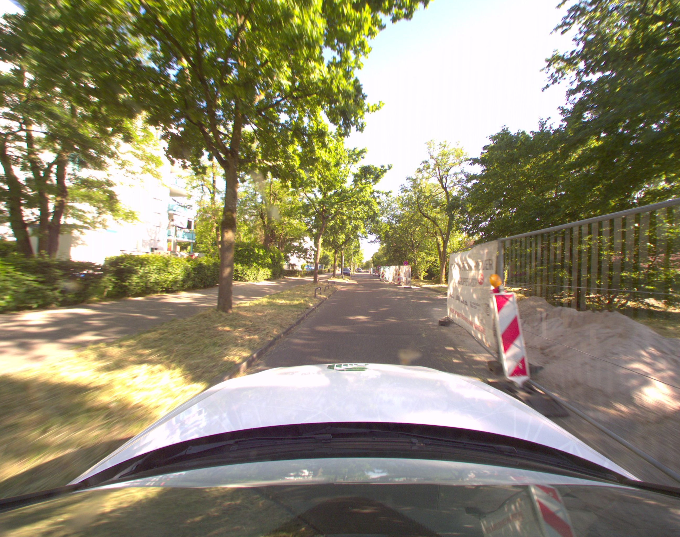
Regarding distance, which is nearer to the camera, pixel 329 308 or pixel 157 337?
pixel 157 337

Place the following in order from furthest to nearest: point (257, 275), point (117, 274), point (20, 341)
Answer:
point (257, 275)
point (117, 274)
point (20, 341)

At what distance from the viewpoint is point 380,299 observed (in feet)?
42.2

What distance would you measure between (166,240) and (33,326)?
85.1ft

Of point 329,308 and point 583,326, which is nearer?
point 583,326

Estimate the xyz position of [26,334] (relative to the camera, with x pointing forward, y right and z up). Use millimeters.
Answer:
(4547, -5681, -1198)

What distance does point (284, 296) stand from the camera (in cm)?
1172

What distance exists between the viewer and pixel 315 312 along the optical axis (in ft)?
29.9

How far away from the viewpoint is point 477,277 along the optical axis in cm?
2943

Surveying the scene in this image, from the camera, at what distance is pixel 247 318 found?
19.6 feet

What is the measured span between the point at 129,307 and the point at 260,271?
12799 millimetres

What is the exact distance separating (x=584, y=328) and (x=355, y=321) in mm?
4939

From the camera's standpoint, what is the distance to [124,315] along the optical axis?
6.49 m

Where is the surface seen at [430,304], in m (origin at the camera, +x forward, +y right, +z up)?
(11.19, 3.78, -1.63)

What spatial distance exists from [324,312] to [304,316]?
1162mm

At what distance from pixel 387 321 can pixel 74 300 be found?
8964 mm

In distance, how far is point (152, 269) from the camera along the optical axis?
31.6 feet

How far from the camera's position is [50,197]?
1067 cm

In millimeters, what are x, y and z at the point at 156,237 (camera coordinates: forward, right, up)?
(26076, -19287, 2996)

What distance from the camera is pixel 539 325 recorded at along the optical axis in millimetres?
5627

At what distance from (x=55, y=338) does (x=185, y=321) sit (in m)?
1.98

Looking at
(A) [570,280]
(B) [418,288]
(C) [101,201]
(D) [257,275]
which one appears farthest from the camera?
(B) [418,288]

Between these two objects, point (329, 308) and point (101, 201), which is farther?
point (101, 201)
